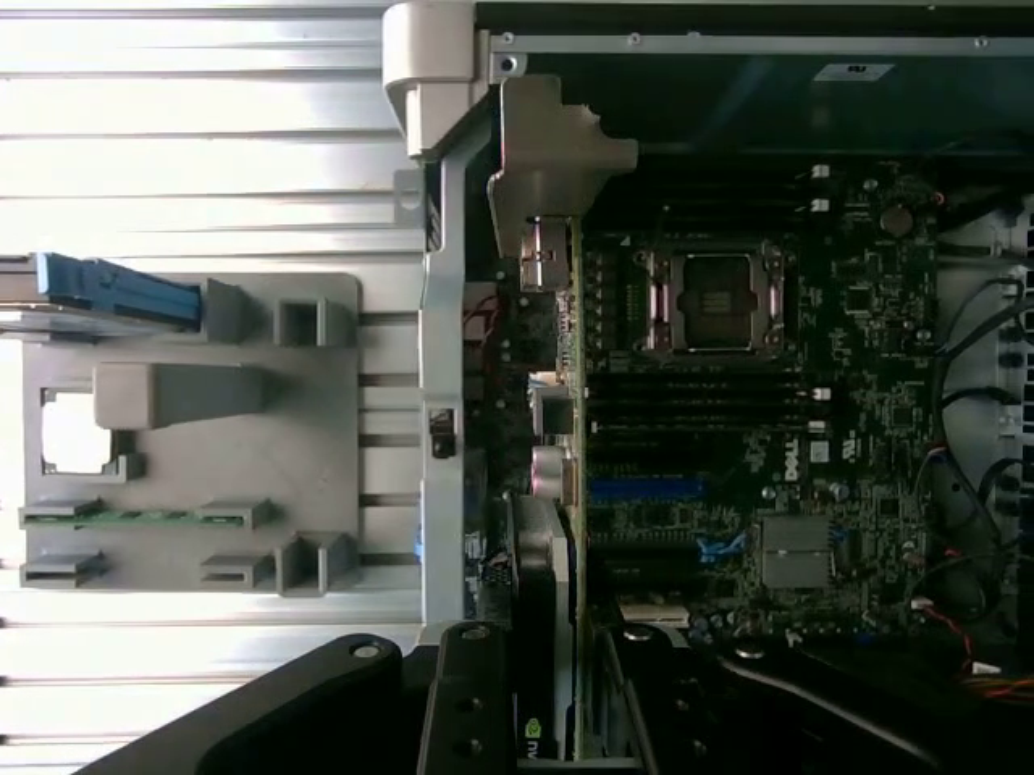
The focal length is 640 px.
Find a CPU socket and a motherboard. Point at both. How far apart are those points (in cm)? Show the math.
CPU socket: at (716, 291), depth ≈ 39.7 cm
Motherboard: at (755, 346), depth ≈ 39.6 cm
Offset across the image ≈ 4.2 cm
Depth offset = 39.7 - 39.6 = 0.1 cm
Distance = sqrt(offset across the image^2 + depth offset^2) = sqrt(4.2^2 + 0.1^2) = 4.2 cm
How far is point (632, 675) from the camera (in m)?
0.09
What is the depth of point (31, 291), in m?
0.26
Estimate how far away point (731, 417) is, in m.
0.40
